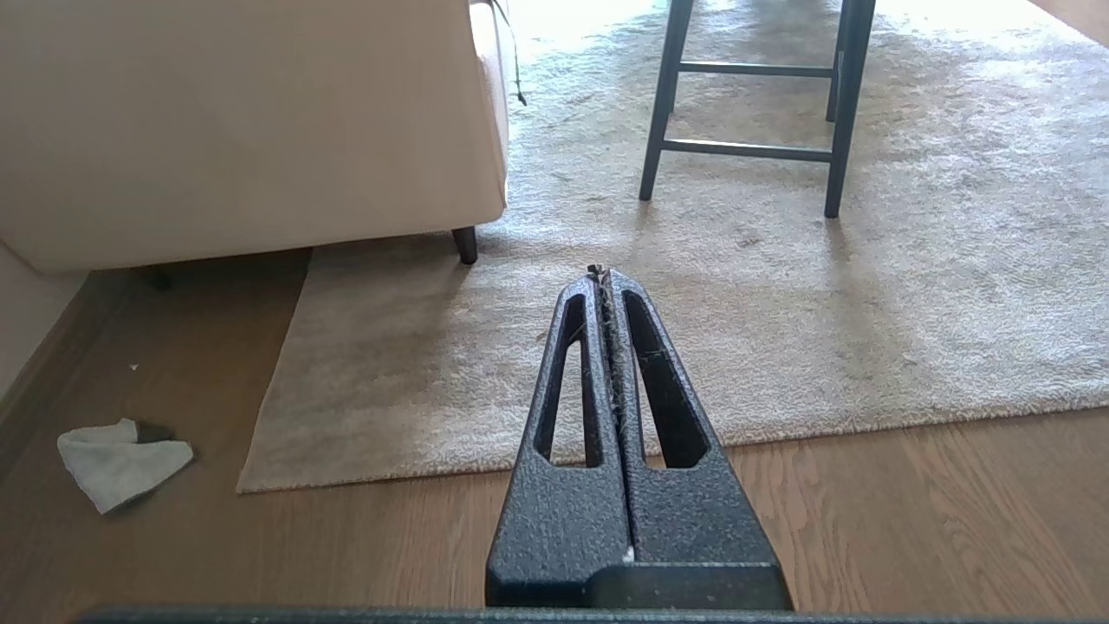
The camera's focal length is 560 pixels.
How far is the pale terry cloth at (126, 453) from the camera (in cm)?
88.9
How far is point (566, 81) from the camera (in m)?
1.54
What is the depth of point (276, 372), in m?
0.97
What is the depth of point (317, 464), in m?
0.85
